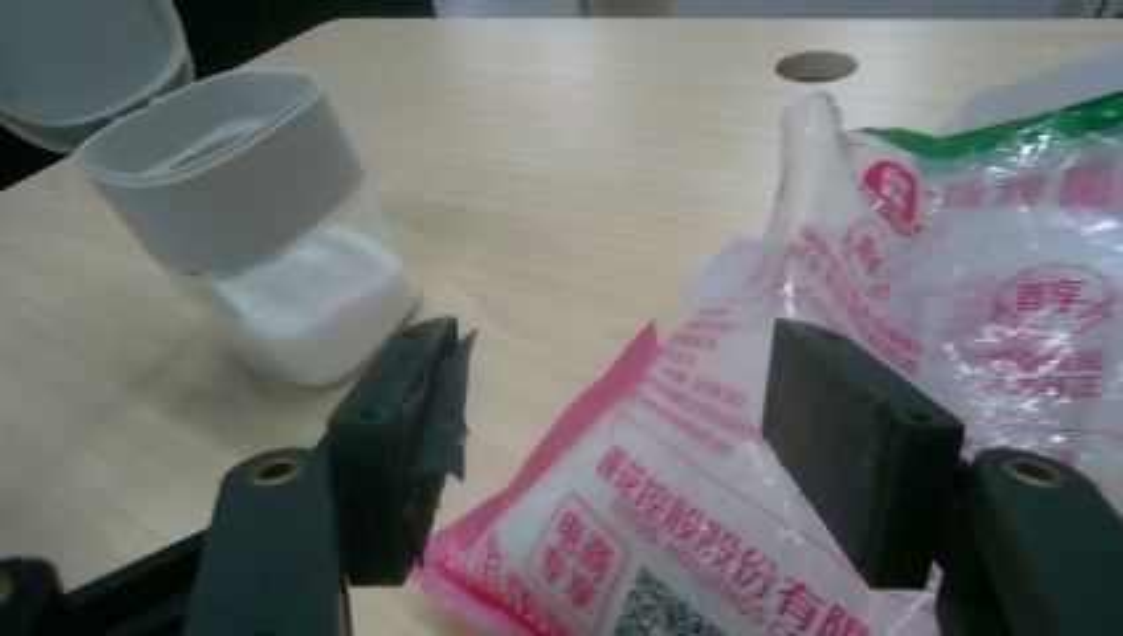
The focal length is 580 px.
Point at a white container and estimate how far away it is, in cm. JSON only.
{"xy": [223, 170], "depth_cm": 17.3}
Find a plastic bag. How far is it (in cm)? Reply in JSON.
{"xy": [668, 512], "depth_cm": 12.1}
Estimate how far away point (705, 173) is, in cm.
30.5
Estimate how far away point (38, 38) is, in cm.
19.1
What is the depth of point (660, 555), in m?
0.12
